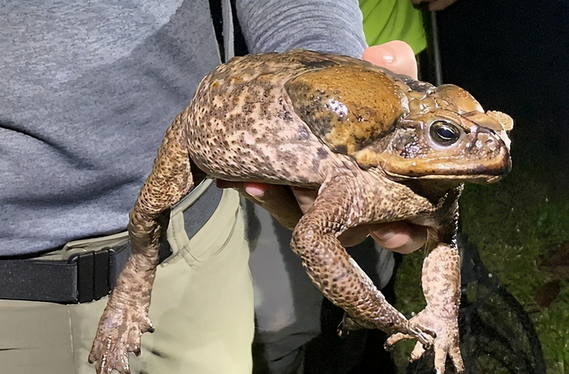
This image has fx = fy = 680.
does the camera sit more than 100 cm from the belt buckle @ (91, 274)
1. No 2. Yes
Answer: 1.
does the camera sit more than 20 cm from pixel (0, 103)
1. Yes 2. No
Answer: 1.
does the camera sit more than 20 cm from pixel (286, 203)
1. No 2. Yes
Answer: 2.
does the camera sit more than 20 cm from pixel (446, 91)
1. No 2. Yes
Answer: 2.
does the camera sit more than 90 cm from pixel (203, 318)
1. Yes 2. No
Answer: 2.
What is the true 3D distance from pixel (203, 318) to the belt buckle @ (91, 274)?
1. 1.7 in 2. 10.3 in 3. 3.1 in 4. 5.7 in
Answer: 4.
